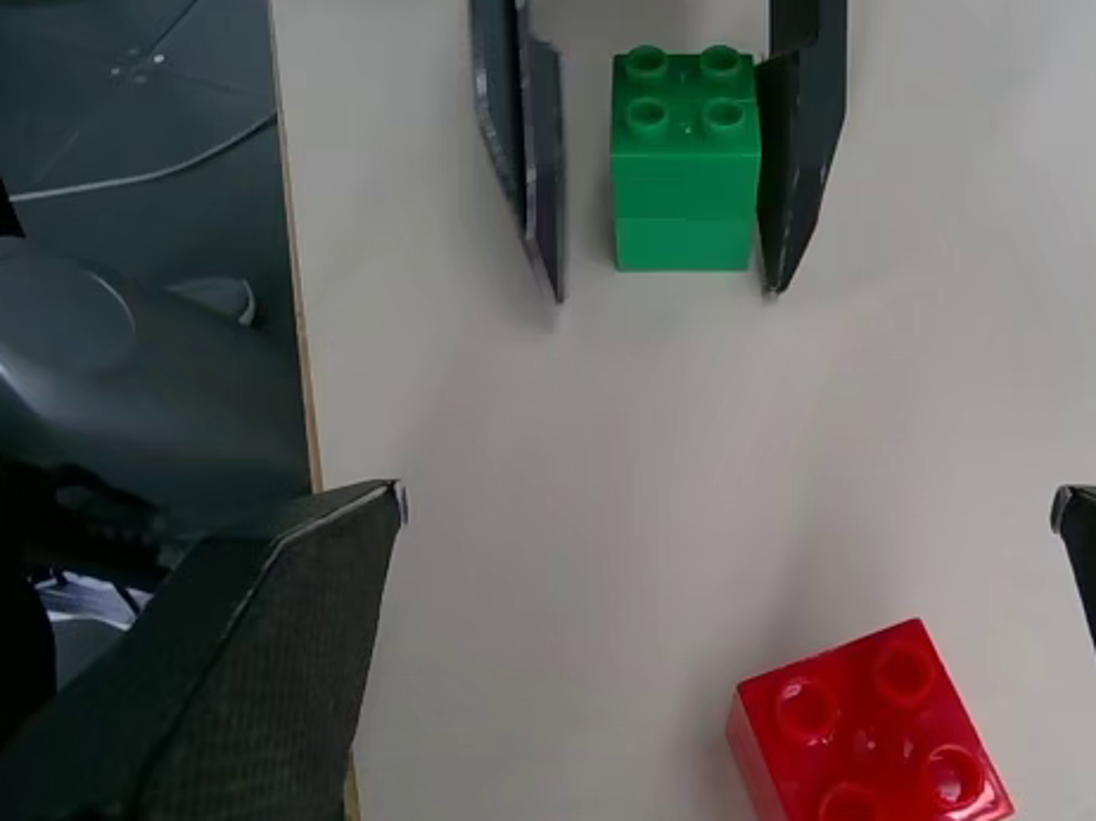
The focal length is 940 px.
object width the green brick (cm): 3.0
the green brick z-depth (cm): 18.3
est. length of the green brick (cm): 4.5
